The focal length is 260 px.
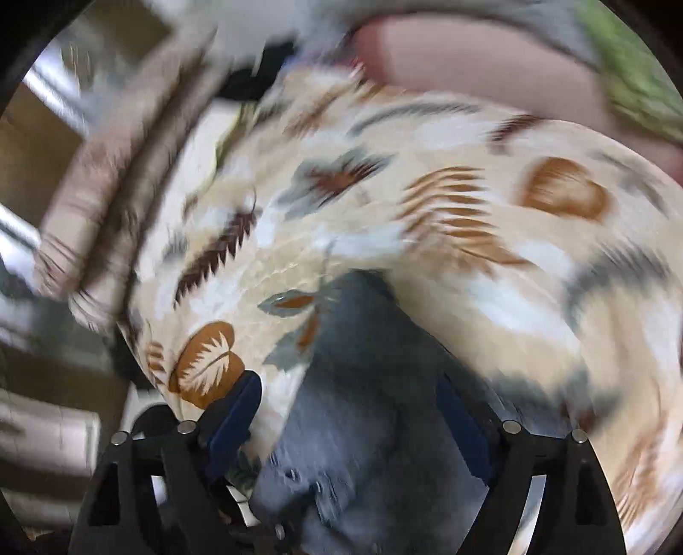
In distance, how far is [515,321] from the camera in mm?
195

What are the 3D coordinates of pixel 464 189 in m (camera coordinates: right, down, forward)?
(0.134, -0.125, 0.256)

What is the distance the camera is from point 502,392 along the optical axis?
180mm

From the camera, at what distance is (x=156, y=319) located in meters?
0.349

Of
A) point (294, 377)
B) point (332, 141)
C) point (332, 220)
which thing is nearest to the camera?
point (294, 377)

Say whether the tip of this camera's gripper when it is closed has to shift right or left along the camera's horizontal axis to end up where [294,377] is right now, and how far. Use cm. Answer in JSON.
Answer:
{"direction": "left", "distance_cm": 5.2}

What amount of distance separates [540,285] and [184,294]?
1.433 ft

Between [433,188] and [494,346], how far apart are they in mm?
185

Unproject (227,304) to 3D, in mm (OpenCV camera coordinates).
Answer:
(-150, 4, 309)

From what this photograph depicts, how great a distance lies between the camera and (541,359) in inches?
6.87

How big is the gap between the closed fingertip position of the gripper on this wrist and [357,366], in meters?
0.094

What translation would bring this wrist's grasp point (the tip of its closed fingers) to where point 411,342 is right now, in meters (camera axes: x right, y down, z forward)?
(0.055, -0.001, 0.088)

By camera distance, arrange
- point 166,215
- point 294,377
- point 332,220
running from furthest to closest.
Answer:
point 166,215 > point 332,220 > point 294,377

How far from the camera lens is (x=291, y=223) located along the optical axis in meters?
0.319

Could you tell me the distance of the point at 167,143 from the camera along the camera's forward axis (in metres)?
0.384

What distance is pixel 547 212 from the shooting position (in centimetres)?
21.2

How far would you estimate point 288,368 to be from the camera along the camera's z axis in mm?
253

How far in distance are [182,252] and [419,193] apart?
38.7 cm

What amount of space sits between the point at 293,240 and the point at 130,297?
401 mm

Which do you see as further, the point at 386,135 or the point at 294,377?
the point at 386,135

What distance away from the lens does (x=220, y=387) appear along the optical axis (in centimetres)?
26.8

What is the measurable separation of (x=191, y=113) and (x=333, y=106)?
0.329 metres

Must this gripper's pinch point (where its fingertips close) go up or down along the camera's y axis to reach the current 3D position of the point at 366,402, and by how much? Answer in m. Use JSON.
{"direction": "down", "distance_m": 0.048}

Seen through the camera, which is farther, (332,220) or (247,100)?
(247,100)

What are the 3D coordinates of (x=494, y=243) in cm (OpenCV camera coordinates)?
(14.6, -5.7, 22.6)

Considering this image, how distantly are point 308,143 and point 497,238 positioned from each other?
33.2 centimetres

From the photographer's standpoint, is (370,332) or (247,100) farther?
(247,100)
